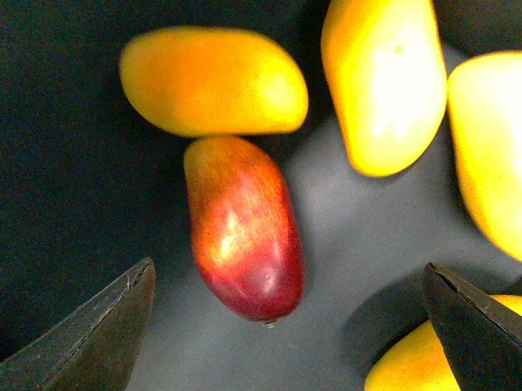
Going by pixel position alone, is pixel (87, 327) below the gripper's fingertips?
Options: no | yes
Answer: yes
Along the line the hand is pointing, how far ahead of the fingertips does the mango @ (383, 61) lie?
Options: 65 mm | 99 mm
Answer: 99 mm
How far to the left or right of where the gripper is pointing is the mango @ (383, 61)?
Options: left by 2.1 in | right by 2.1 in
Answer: right by 2.1 in
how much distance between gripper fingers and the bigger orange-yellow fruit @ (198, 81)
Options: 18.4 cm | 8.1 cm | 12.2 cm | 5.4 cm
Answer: 12.2 cm
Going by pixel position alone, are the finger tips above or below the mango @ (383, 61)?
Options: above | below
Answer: below
